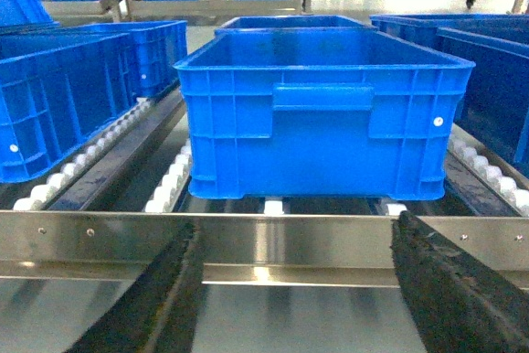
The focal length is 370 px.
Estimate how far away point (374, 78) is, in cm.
38.3
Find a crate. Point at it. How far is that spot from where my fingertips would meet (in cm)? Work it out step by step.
Where the fingertips would meet: pixel (290, 244), depth ~ 10.1 cm
Crate: pixel (323, 108), depth ~ 38.5 cm
Forward = object depth - fingertip depth = 38.5 - 10.1 = 28.4 cm
Right of the fingertips ~ 6.1 cm
Down from the fingertips ~ -7.9 cm
Straight-line distance = sqrt(forward**2 + right**2 + down**2) = sqrt(28.4**2 + 6.1**2 + (-7.9)**2) = 30.1 cm
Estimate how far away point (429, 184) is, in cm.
43.9
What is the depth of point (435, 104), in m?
0.39
